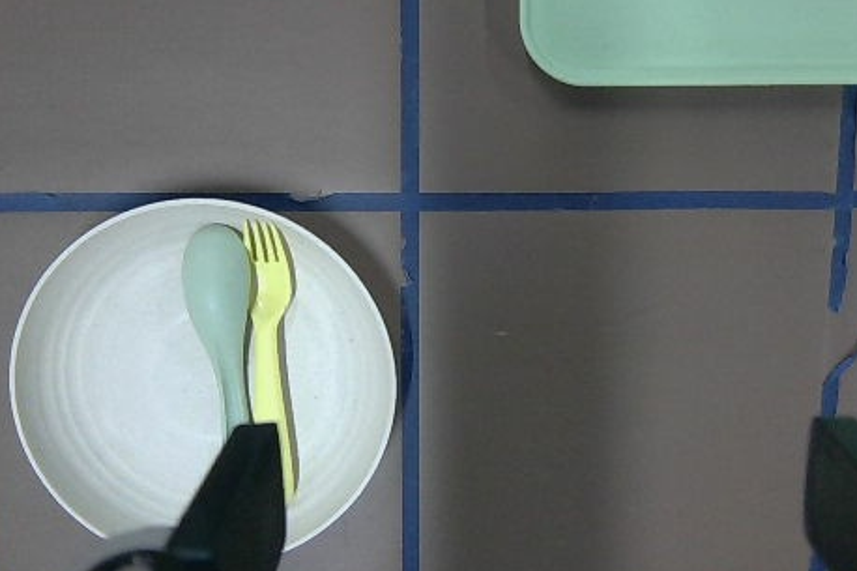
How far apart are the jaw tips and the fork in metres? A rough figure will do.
0.33 metres.
